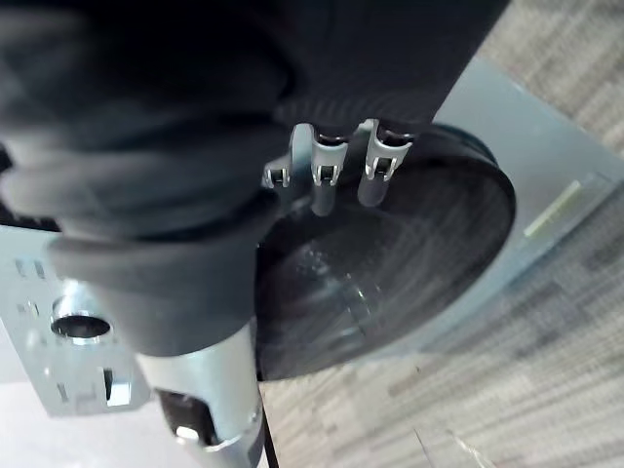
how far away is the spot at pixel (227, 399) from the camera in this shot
68mm

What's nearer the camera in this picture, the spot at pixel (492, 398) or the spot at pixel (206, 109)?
the spot at pixel (206, 109)

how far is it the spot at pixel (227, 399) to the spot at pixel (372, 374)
872mm

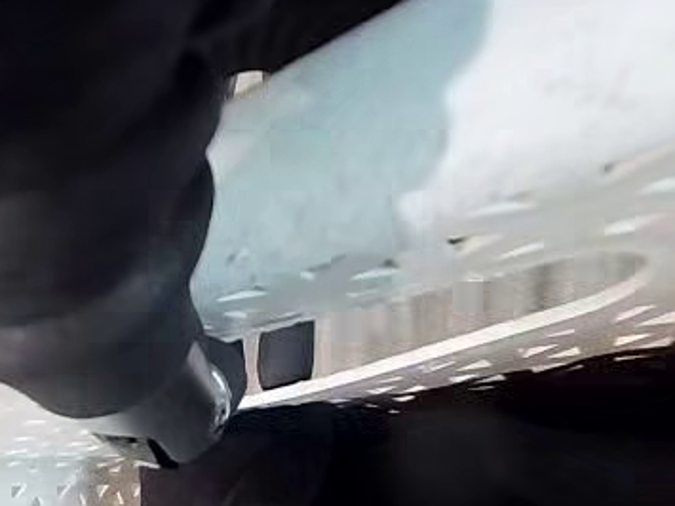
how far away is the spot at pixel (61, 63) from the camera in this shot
42mm

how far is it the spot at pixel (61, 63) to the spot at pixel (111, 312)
28mm

